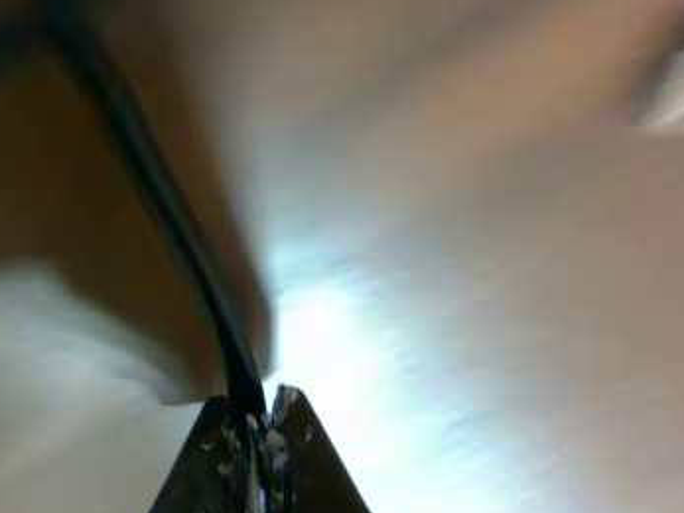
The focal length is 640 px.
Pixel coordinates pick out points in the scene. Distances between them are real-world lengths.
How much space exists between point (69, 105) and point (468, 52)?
0.05 meters

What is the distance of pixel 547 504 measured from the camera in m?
0.15

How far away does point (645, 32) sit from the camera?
95 mm

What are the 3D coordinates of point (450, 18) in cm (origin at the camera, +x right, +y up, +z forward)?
(1.4, 3.1, 8.5)

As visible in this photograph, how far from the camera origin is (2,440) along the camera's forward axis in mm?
96

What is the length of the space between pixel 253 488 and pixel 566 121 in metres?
0.07

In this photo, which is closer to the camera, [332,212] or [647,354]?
[332,212]

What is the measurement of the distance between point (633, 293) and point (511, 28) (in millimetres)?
58

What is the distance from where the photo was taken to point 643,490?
0.522 feet

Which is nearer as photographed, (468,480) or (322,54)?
(322,54)

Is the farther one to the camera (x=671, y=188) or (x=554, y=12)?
(x=671, y=188)

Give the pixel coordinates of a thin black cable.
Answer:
(123,150)

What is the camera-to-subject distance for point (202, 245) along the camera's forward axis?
0.293 ft

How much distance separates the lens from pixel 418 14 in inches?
3.26

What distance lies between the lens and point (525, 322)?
0.12 m

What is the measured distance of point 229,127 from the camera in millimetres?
82

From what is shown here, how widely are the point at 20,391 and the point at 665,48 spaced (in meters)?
0.11

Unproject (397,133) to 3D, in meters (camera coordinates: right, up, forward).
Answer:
(0.007, 0.017, 0.091)
